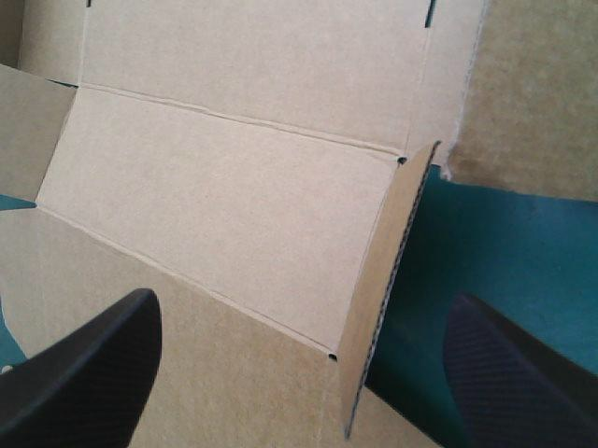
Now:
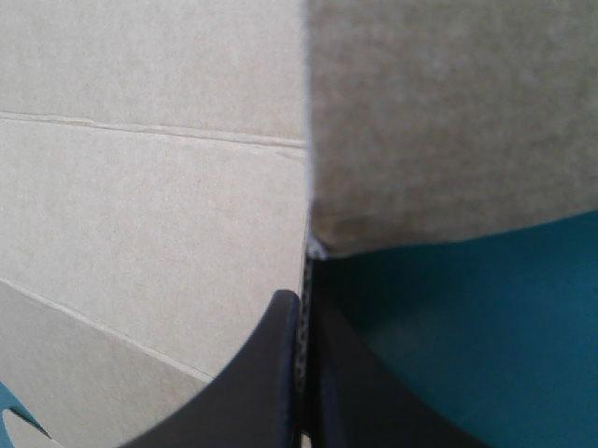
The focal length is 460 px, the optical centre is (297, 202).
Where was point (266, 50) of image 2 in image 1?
[377, 80]
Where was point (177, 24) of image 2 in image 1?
[309, 51]
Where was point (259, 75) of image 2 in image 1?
[366, 96]
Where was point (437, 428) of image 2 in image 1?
on the gripper
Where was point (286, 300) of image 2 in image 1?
on the gripper
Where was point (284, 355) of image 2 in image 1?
on the gripper
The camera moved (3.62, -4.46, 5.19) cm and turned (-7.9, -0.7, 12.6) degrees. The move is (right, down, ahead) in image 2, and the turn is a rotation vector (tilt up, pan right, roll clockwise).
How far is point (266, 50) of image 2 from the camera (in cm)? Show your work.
Match in image 1: (377, 80)
Lens distortion: small
Without the rotation = (377, 80) rotated by (7.9, 0.7, -12.6) degrees = (350, -7)
Shift in x = 350 - 266 = 84 px
Pixels from centre = 350 - 297 = 53 px
Depth = (focal length * move right - pixels from centre * move ahead) / shift = (460 * 3.62 - 53 * 5.19) / 84 = (1665.2 - 275.07) / 84 = 1390.13 / 84 = 16.5 cm
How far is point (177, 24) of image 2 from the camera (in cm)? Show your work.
Match in image 1: (309, 51)
Lens distortion: small
Without the rotation = (309, 51) rotated by (7.9, 0.7, -12.6) degrees = (273, -22)
Shift in x = 273 - 177 = 96 px
Pixels from centre = 273 - 297 = -24 px
Depth = (focal length * move right - pixels from centre * move ahead) / shift = (460 * 3.62 - (-24) * 5.19) / 96 = (1665.2 - (-124.56)) / 96 = 1789.76 / 96 = 18.6 cm
